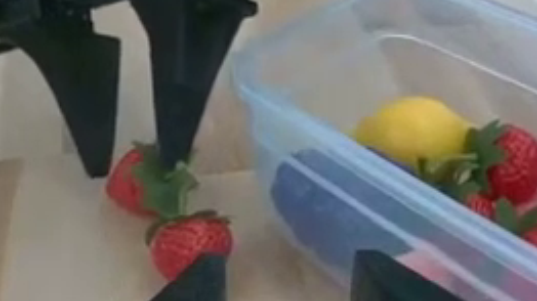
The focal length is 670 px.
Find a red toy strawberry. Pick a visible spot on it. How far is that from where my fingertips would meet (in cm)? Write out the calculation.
Where the fingertips would meet: at (293, 276), depth ≈ 10.9 cm
Red toy strawberry: at (519, 164), depth ≈ 27.1 cm
Ahead = object depth - fingertip depth = 27.1 - 10.9 = 16.2 cm
Right of the fingertips ≈ 10.8 cm
Down from the fingertips ≈ -1.8 cm
Distance = √(ahead² + right² + down²) = √(16.2² + 10.8² + (-1.8)²) = 19.6 cm
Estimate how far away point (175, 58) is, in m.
0.27
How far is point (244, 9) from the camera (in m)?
0.28
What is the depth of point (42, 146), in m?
0.34
